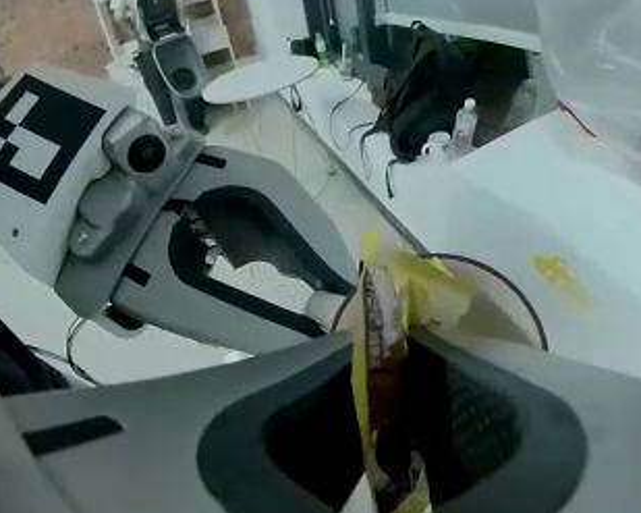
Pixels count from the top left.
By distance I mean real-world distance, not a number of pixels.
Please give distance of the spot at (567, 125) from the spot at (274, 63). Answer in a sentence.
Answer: Measured point to point, the spot at (567, 125) and the spot at (274, 63) are 1551 millimeters apart.
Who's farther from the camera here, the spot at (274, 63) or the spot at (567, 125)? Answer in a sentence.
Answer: Of the spot at (274, 63) and the spot at (567, 125), the one sitting further away is the spot at (274, 63).
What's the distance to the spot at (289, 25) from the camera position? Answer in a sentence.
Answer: The spot at (289, 25) sits 2071 millimeters from the camera.
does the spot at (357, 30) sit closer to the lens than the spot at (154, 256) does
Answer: no
